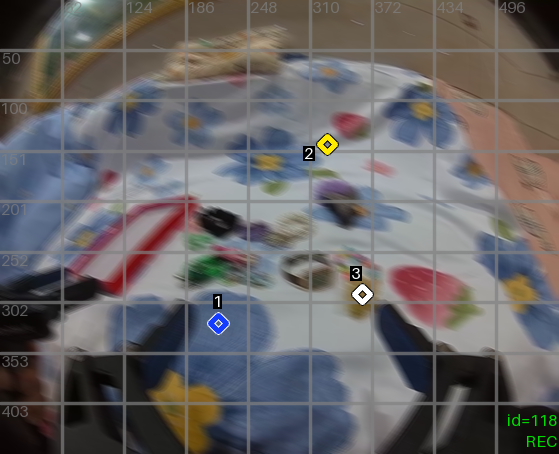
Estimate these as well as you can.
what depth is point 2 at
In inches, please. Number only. 23.7
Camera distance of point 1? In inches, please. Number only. 7.7
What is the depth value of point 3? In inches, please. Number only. 7.8
